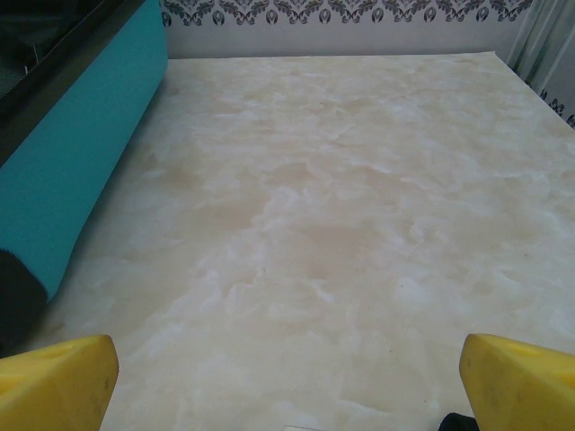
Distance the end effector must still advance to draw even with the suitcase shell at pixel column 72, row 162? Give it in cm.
11.7 centimetres.
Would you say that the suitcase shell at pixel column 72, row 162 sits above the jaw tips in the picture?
Yes.
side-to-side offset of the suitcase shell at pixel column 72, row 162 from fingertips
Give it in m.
Left by 0.117 metres.
